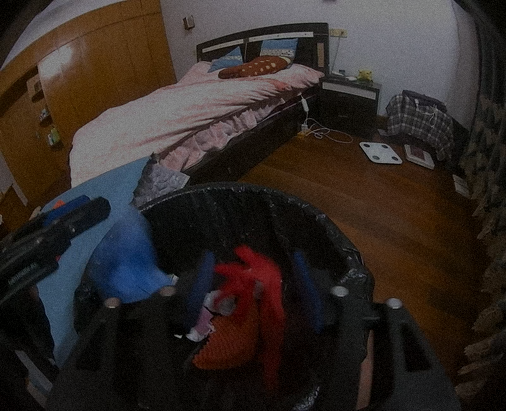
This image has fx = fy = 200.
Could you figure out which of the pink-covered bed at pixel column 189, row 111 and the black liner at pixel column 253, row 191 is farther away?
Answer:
The pink-covered bed.
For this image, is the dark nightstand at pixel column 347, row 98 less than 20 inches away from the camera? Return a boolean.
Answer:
False
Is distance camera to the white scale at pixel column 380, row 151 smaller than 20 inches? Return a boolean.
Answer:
False
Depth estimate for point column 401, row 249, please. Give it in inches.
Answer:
26 inches.
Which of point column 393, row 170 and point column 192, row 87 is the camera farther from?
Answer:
Point column 192, row 87.
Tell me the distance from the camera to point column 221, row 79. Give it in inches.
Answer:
54 inches.
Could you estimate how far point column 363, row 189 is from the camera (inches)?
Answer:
38 inches.
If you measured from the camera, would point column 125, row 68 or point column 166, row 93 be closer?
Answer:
Point column 166, row 93.
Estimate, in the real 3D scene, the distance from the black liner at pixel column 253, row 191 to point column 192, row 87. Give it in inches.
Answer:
57 inches.
